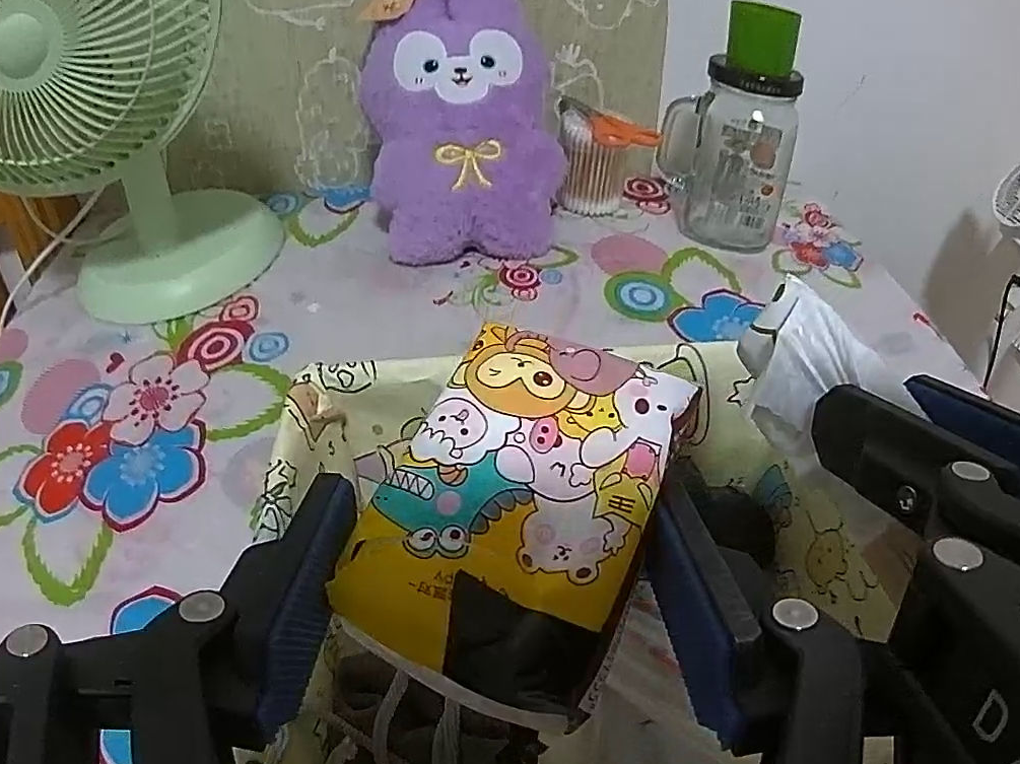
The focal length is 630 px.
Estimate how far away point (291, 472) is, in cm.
17.2
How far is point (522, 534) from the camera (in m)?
0.104
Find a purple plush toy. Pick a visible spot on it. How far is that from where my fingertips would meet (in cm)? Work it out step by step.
Where the fingertips would meet: at (494, 489), depth ≈ 13.1 cm
Purple plush toy: at (458, 77), depth ≈ 40.1 cm
Forward = object depth - fingertip depth = 40.1 - 13.1 = 27.0 cm
Right of the fingertips ≈ -2.5 cm
Down from the fingertips ≈ -20.4 cm
Total distance = √(forward² + right² + down²) = √(27.0² + (-2.5)² + (-20.4)²) = 33.9 cm
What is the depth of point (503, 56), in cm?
41.2
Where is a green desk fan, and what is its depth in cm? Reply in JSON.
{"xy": [52, 8], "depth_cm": 21.7}
